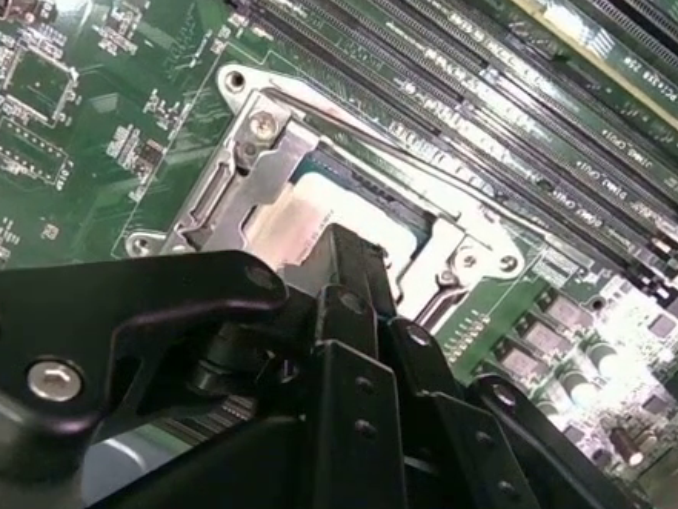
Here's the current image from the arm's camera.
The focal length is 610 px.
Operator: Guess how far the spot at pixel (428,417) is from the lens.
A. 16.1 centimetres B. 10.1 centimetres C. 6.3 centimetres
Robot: B. 10.1 centimetres
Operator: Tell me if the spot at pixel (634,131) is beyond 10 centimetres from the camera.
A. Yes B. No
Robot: A. Yes
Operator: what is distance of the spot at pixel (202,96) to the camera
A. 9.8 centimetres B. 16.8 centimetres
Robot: B. 16.8 centimetres
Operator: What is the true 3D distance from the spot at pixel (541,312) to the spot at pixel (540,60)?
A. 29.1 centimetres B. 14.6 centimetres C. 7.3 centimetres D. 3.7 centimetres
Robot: C. 7.3 centimetres
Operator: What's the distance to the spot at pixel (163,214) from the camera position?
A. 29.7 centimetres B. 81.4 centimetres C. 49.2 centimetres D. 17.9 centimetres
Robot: D. 17.9 centimetres
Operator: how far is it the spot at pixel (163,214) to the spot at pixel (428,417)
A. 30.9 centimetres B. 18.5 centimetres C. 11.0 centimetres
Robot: C. 11.0 centimetres
